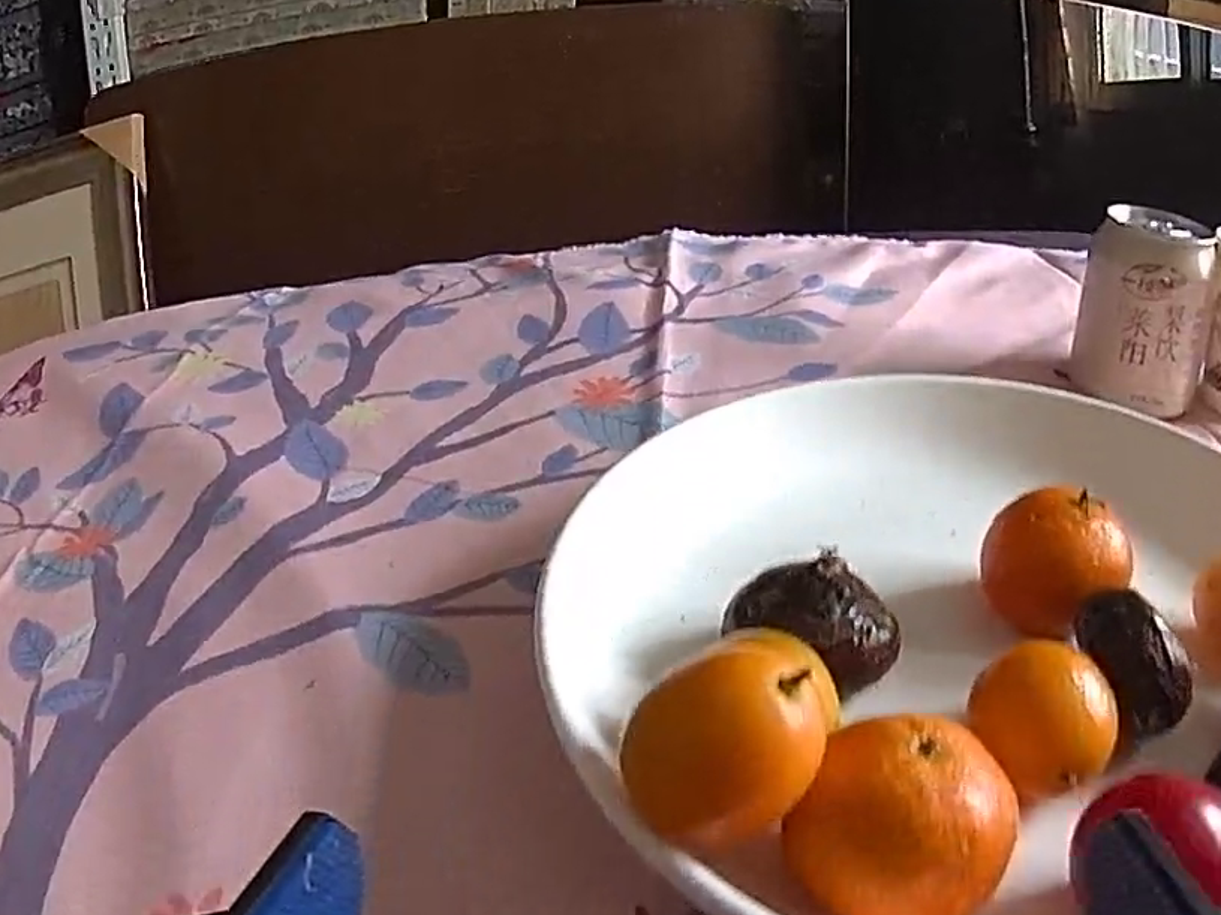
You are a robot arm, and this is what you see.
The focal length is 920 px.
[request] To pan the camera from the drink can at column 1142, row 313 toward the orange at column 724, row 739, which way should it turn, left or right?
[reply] left
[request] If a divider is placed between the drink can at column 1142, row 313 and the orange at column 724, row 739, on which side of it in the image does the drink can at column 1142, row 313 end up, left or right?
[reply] right
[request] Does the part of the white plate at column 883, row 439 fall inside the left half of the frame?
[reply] no
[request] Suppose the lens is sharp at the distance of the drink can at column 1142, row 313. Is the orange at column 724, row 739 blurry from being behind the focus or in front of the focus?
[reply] in front of the focus
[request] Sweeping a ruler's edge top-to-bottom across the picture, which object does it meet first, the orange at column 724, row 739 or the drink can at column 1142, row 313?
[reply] the drink can
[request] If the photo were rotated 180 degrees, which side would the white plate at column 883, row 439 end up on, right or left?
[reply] left
